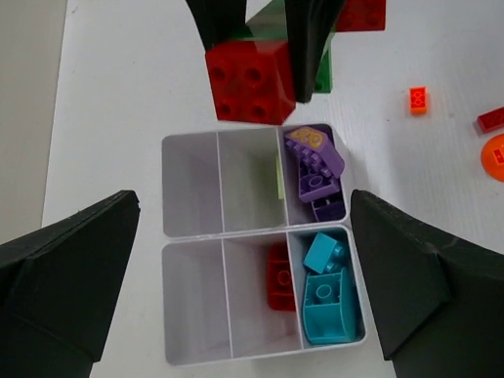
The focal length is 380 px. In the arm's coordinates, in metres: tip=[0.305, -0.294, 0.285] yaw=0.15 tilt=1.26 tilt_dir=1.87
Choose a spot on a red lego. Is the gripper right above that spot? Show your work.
Red lego: pixel (249, 71)
Spot straight below the gripper: (368, 253)
Error right in the picture: about 0.008 m, ignoring height (the point only appears left of the landing spot because of the viewpoint)
Error up in the picture: about 0.049 m
Picture right, in the arm's axes = (cos(yaw), sin(yaw)) = (cos(0.15), sin(0.15)) = (0.989, 0.149)
Picture up, in the arm's axes = (-sin(yaw), cos(yaw)) = (-0.149, 0.989)
Move = error right * picture right + error up * picture up = 0.008 * (0.989, 0.149) + 0.049 * (-0.149, 0.989) = (0.001, 0.050) m
Target = tip + move = (0.305, -0.294) + (0.001, 0.050) = (0.306, -0.244) m
Distance to move = sqrt(0.001^2 + 0.050^2) = 0.050 m
Lined up (within 0.02 m)? 0.050 >= 0.02, so no
